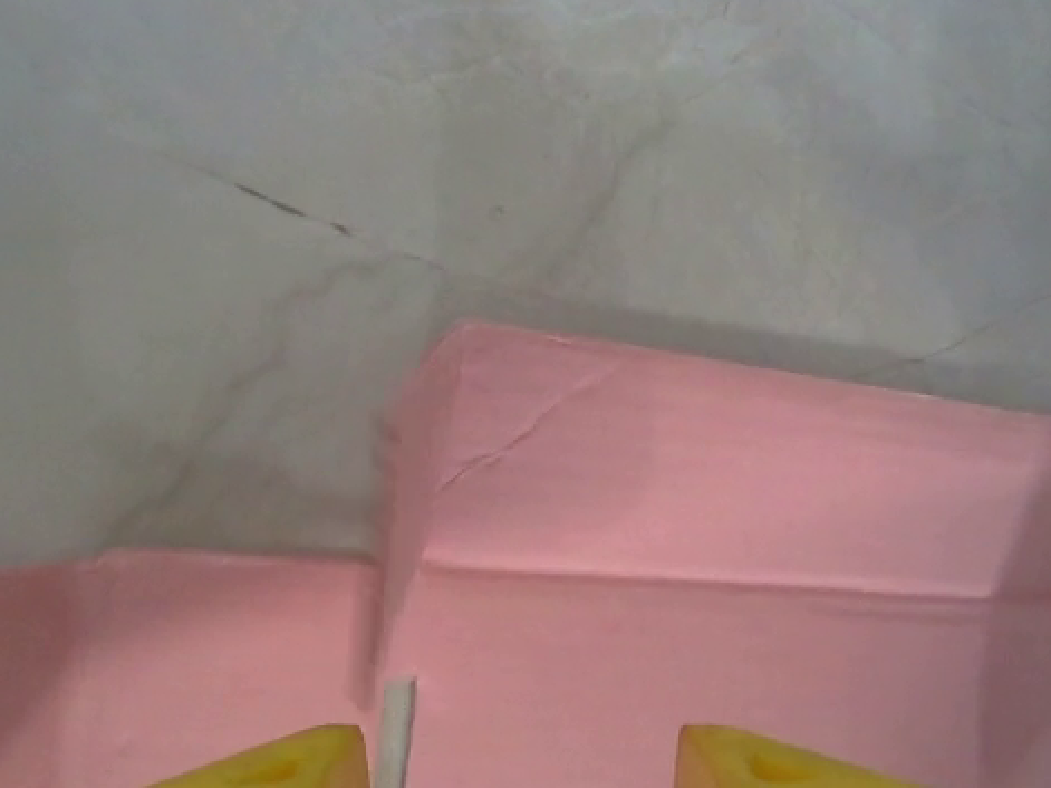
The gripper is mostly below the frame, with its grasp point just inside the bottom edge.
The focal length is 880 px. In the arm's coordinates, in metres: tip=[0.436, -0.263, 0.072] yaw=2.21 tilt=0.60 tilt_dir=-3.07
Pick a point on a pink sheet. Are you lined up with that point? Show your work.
Pink sheet: at (643, 541)
Going straight down, the gripper lands at: (414, 678)
Error right in the picture ≈ 0.040 m
Error up in the picture ≈ 0.020 m
Picture right, in the arm's axes = (cos(yaw), sin(yaw)) = (cos(2.21), sin(2.21)) = (-0.597, 0.803)
Picture up, in the arm's axes = (-sin(yaw), cos(yaw)) = (-0.803, -0.597)
Move = error right × picture right + error up × picture up = 0.040 × (-0.597, 0.803) + 0.020 × (-0.803, -0.597) = (-0.040, 0.020) m
New position = tip + move = (0.436, -0.263) + (-0.040, 0.020) = (0.396, -0.243) m
Length of the move = √((-0.040)² + 0.020²) = 0.045 m
Lined up (within 0.02 m)? 0.045 ≥ 0.02, so no
